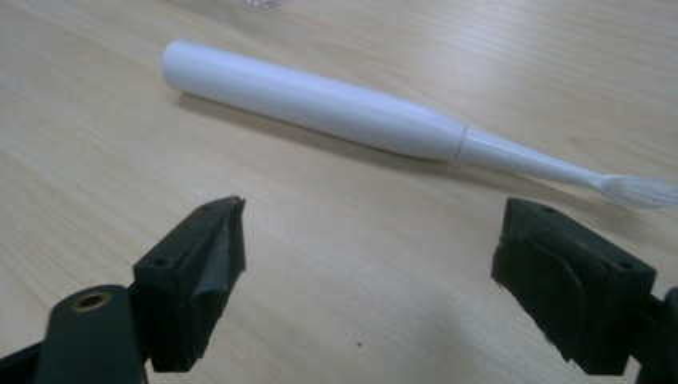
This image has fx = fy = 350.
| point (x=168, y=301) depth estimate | 6.2 cm |
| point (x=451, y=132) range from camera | 15.1 cm |
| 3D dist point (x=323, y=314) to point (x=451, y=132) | 9.3 cm |
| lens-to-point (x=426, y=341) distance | 12.5 cm |
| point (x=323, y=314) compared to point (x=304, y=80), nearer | point (x=323, y=314) |
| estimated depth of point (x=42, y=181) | 16.2 cm |
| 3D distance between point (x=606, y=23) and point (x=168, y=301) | 28.1 cm |
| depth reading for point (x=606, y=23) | 21.6 cm |
